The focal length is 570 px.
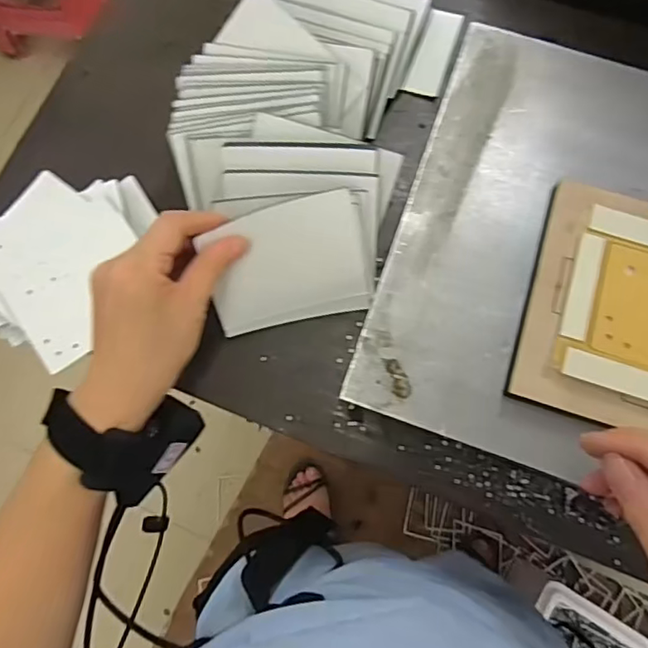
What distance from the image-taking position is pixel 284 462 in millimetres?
1272

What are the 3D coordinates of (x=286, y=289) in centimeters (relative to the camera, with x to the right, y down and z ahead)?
(-2.6, -2.5, 40.7)

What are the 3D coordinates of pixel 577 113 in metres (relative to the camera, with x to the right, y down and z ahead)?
(0.193, -0.160, 0.418)

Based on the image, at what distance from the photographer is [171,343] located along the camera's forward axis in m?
0.342

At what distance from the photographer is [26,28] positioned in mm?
1536

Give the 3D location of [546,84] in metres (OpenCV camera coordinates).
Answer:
(0.173, -0.186, 0.425)

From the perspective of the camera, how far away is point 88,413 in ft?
1.090

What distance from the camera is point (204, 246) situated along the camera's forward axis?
0.365 meters

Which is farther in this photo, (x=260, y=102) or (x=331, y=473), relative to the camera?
(x=331, y=473)

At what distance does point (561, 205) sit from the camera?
393 millimetres

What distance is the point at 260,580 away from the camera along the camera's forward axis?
1.455ft

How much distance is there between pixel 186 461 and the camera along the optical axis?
1374 mm

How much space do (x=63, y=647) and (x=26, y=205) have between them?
0.972 feet

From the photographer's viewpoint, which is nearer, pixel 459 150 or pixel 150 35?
pixel 459 150

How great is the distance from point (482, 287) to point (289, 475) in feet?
3.115

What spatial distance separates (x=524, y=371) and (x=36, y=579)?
0.313 meters

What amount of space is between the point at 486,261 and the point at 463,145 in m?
0.091

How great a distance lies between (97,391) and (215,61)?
0.255m

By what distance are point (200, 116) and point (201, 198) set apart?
59mm

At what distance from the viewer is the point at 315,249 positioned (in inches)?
15.56

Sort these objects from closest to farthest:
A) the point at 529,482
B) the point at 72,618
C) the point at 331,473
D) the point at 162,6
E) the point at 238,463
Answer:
the point at 72,618 < the point at 529,482 < the point at 162,6 < the point at 331,473 < the point at 238,463

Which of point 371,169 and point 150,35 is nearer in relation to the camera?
point 371,169

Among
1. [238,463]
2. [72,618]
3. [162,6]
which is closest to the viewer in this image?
[72,618]
